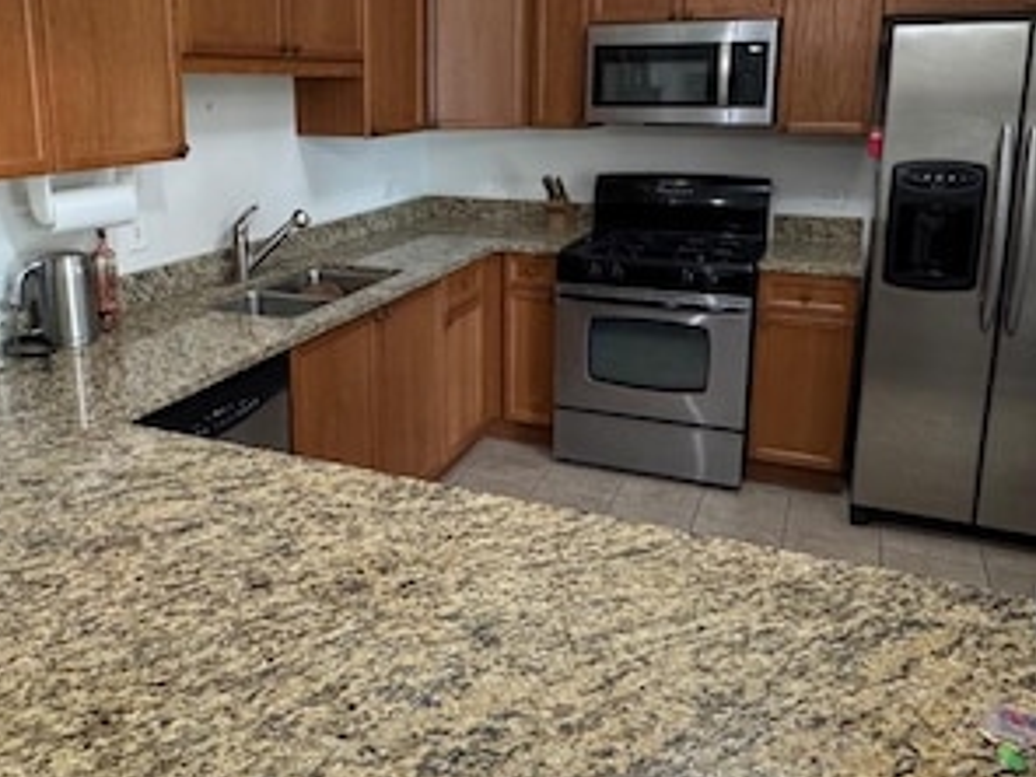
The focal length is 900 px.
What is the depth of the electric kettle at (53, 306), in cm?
228.9
